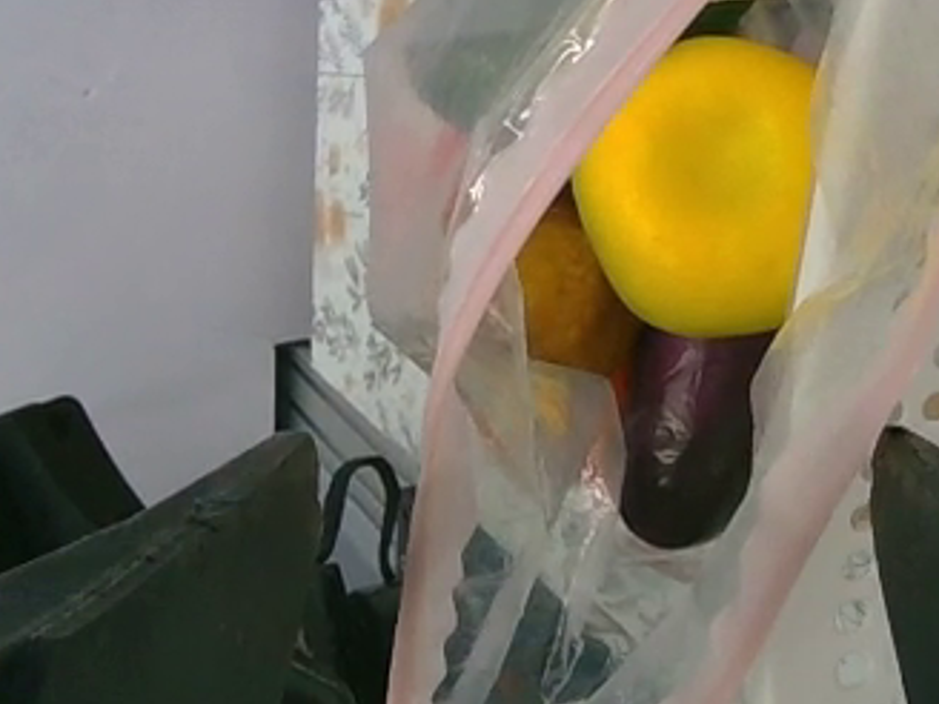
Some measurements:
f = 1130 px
The purple eggplant is out of line with the gripper, and to fix that it must be moved in the image to the left.
The purple eggplant is the target; the vertical direction the yellow lemon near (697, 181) needs to travel in the image is down.
Horizontally, the gripper falls on this side of the yellow lemon in the photo: left
